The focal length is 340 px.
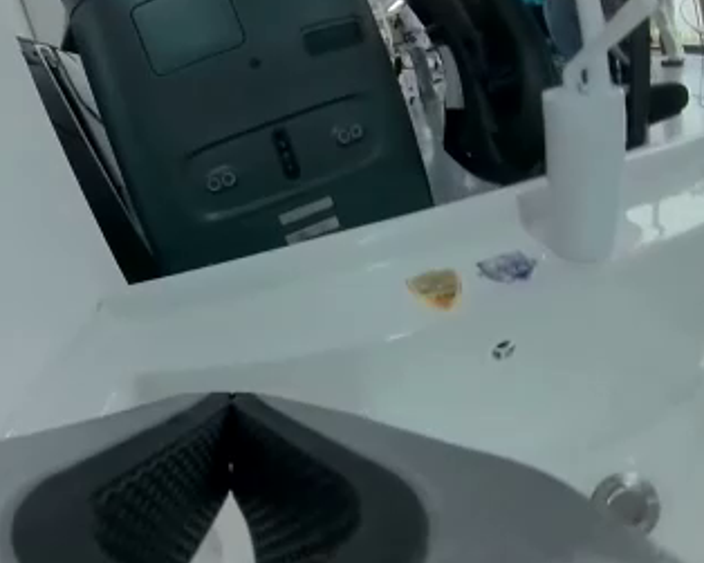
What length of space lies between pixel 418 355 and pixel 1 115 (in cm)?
39.6

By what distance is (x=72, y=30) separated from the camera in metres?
0.33

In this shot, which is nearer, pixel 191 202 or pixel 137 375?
pixel 137 375

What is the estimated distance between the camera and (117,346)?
24.5 centimetres

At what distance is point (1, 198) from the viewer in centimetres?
17.2

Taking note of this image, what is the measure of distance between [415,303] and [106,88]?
54.5 centimetres

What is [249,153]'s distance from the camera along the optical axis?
19.15 inches

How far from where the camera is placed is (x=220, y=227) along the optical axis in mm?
520

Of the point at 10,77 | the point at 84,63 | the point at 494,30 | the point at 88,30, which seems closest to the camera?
the point at 10,77

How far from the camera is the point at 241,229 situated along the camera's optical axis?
0.53m

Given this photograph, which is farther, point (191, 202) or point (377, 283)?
point (191, 202)

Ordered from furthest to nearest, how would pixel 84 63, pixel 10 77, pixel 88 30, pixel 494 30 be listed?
pixel 494 30
pixel 84 63
pixel 88 30
pixel 10 77

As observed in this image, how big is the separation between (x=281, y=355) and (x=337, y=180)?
1.315 ft

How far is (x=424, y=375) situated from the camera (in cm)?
22.5

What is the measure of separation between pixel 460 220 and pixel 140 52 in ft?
1.60

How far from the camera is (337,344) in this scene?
0.769 ft

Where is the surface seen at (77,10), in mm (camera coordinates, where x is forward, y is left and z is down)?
(302, 401, -426)

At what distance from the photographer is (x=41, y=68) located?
1.538 feet

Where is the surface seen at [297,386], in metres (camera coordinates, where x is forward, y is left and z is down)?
(0.224, 0.034, 0.070)

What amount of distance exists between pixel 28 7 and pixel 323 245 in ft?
6.49

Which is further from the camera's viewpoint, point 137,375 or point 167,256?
point 167,256

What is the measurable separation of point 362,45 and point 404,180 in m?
0.25

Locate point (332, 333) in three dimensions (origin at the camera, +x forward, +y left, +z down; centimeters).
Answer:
(24.2, 1.3, 3.6)
